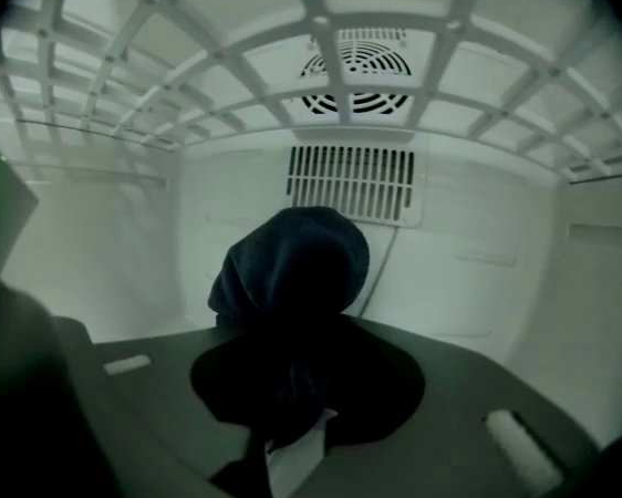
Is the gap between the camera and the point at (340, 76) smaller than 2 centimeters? Nope
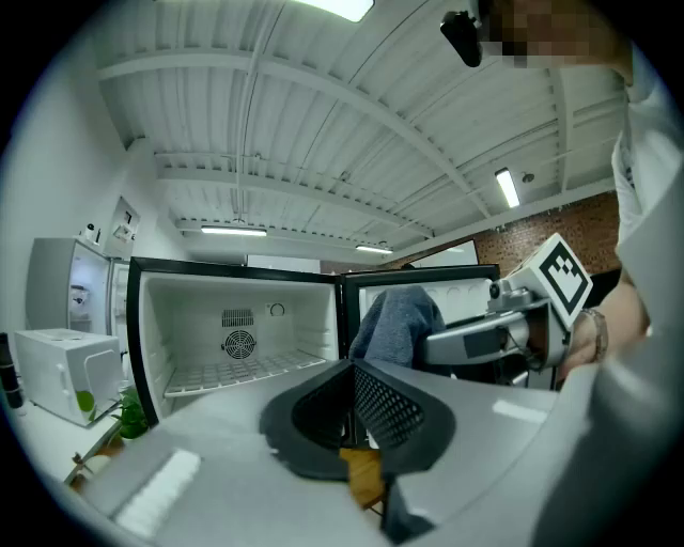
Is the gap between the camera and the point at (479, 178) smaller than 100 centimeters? Nope
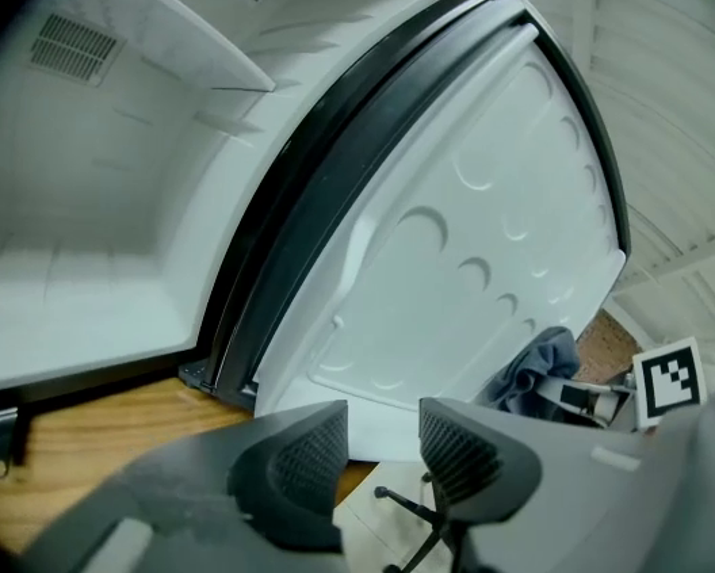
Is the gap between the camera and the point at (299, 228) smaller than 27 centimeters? Yep
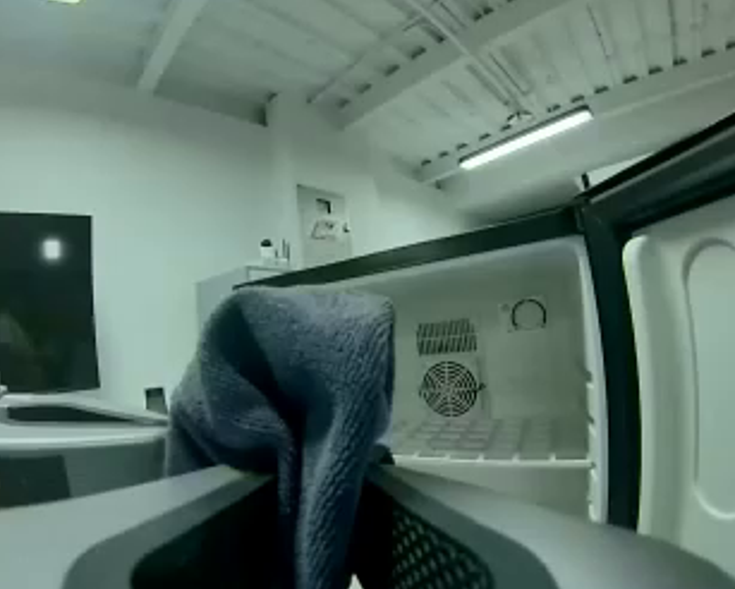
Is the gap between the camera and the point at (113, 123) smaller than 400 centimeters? Yep
